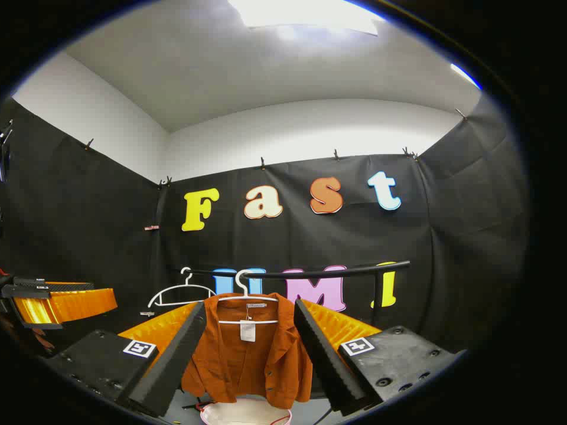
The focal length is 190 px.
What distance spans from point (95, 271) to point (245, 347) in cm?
87.8

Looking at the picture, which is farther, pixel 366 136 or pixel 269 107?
pixel 269 107

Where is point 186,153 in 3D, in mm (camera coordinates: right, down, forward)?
(-1056, -774, 1810)

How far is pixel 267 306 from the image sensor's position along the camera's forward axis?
492 mm

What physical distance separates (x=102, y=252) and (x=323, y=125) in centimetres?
221.3

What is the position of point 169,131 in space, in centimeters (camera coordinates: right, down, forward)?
(-153.2, -133.9, 207.0)

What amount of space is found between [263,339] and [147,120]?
2655 mm

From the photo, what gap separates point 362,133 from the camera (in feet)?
5.47

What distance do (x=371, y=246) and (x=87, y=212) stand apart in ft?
5.12

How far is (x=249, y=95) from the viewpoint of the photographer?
1810mm

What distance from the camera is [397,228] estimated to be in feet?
3.17

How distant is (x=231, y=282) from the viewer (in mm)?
902

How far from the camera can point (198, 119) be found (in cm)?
201.3

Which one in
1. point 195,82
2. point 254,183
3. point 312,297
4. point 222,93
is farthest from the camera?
point 222,93

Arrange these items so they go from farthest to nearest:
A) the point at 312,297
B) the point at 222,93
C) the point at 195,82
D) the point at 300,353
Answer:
the point at 222,93 > the point at 195,82 > the point at 312,297 > the point at 300,353

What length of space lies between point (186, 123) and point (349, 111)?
2092mm

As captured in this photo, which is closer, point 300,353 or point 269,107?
point 300,353

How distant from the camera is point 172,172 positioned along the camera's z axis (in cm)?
171.2

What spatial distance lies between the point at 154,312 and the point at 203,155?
1.70 m

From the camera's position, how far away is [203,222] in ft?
3.52

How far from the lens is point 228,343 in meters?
0.43

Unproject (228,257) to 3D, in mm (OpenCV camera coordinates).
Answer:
(-297, 283, 974)

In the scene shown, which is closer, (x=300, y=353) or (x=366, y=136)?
(x=300, y=353)
